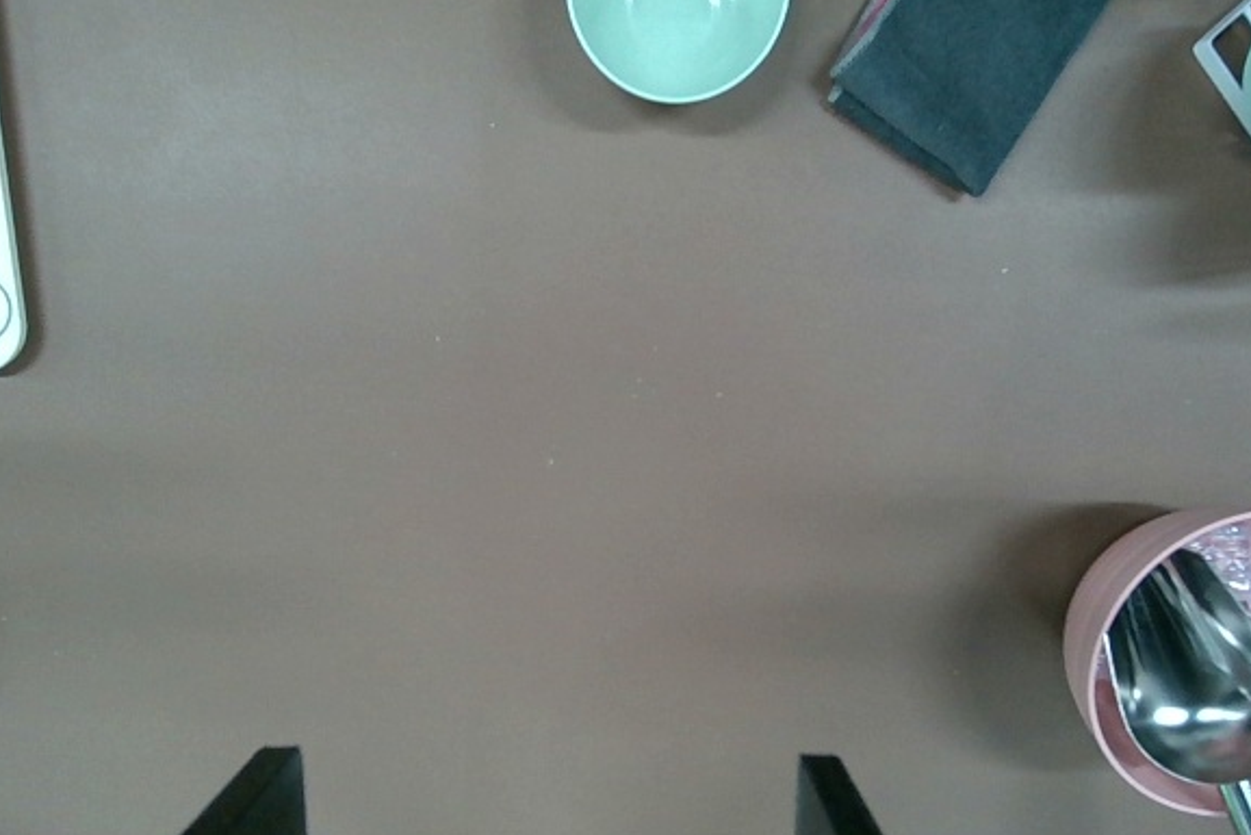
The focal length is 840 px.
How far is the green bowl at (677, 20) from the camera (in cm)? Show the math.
Real size ≈ 11.5 cm
Opposite edges: (573, 23), (783, 23)
Apparent size = 783 - 573 = 210 px
Distance = focal length * real size / apparent size = 840 * 11.5 / 210 = 46.0 cm
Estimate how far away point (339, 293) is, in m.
0.528
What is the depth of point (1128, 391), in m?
0.543
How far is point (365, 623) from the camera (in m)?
0.577
